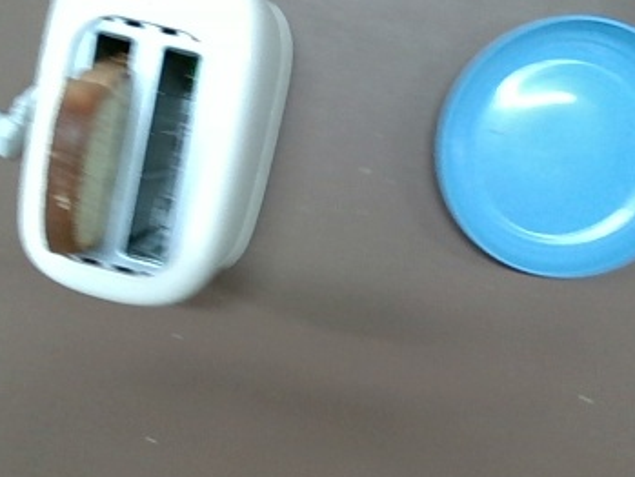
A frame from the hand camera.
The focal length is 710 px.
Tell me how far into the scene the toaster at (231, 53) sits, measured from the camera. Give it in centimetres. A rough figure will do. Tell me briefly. The z-distance from the camera to the toaster at (231, 53) is 41 centimetres.
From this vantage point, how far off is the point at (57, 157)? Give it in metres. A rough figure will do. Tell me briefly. Looking through the camera, the point at (57, 157) is about 0.35 metres away.
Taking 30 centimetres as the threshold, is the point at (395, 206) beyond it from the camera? Yes.
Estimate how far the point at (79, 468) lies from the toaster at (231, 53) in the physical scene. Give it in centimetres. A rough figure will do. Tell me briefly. The distance from the toaster at (231, 53) to the point at (79, 468) is 42 centimetres.
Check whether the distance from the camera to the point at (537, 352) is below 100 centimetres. Yes.
